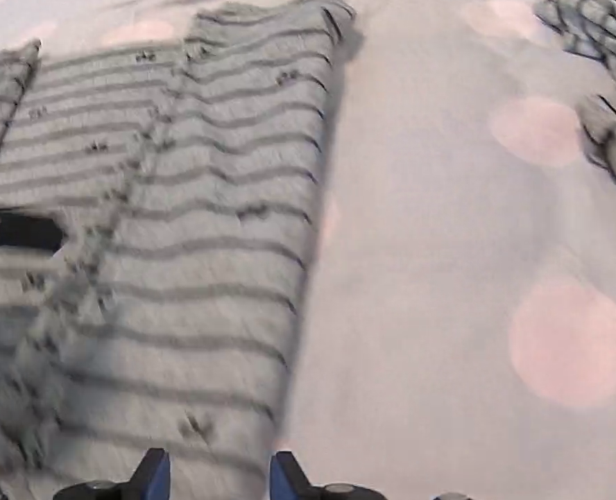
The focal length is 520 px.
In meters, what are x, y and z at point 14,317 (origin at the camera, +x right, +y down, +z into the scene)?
(-0.190, 0.039, 0.299)

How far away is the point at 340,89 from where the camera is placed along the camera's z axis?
1.284 ft

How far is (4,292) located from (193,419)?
174mm

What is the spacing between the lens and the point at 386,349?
265mm

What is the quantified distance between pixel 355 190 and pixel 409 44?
17.7 centimetres

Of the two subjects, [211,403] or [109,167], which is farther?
[109,167]

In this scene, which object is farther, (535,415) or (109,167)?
(109,167)

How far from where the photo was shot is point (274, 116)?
36.1 cm

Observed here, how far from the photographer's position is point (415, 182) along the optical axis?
1.082ft

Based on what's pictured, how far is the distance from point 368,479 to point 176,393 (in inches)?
4.27

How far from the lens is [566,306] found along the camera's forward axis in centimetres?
26.8

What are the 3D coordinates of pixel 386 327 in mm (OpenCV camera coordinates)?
(42, 40, 272)

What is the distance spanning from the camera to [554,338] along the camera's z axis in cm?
25.9

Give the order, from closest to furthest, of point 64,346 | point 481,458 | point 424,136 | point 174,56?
point 481,458 < point 64,346 < point 424,136 < point 174,56

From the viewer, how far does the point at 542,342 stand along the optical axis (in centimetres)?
25.8

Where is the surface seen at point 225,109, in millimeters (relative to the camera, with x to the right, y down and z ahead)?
(-60, -109, 385)

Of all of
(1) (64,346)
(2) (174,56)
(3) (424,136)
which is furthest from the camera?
(2) (174,56)

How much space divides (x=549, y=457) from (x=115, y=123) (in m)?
0.387

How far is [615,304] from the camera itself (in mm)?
265

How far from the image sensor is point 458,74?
0.390m

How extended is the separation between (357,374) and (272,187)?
0.438 feet

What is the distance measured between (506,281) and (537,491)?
11.6 centimetres

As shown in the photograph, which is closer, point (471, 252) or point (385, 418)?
point (385, 418)
